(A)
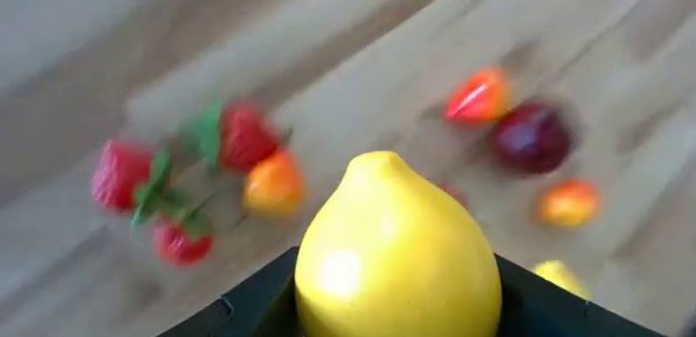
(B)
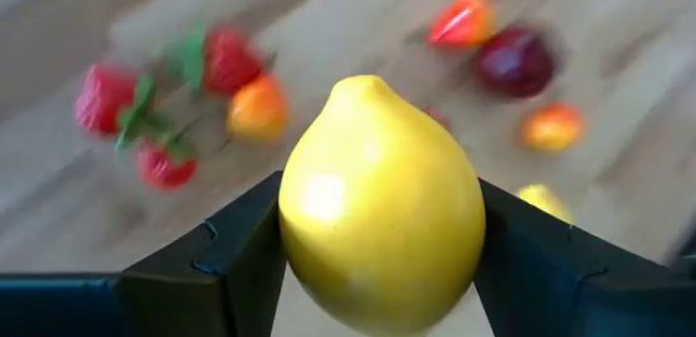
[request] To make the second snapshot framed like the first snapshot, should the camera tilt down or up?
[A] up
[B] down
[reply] A
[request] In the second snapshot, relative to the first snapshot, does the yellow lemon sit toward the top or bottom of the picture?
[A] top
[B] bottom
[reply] A
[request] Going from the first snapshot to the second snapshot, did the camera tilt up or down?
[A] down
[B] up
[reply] A
